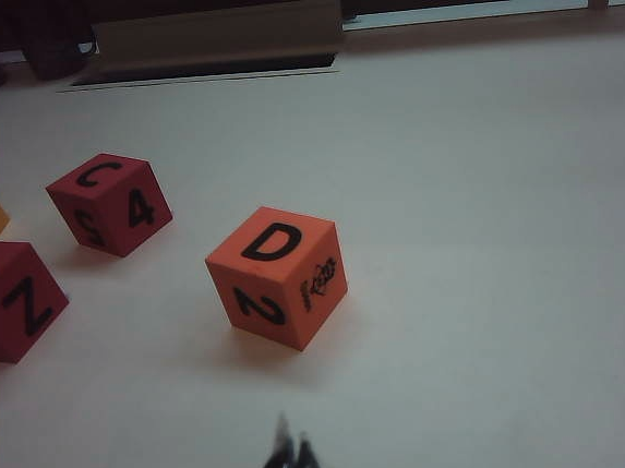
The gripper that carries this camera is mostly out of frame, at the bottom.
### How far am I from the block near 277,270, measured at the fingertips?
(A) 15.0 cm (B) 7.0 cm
(A)

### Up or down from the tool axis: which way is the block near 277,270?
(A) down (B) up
(A)

